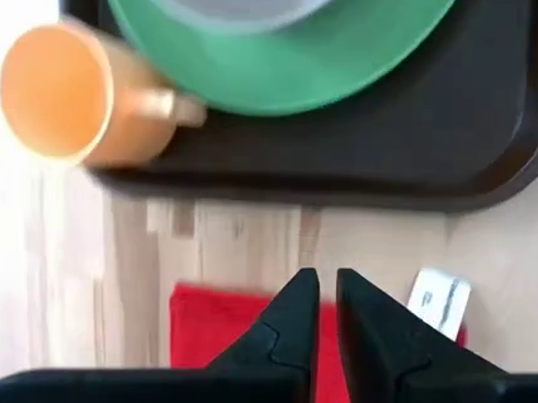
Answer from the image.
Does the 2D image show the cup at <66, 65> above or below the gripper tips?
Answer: Above
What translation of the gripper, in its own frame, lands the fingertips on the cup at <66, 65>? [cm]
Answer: 16.1 left, 5.9 up, 19.2 forward
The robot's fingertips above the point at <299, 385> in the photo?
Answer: Yep
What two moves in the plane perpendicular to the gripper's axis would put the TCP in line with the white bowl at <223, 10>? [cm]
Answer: 4.9 left, 8.7 up
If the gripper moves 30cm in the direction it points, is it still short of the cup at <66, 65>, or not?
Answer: Nope
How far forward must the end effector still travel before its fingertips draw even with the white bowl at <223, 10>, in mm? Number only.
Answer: 155
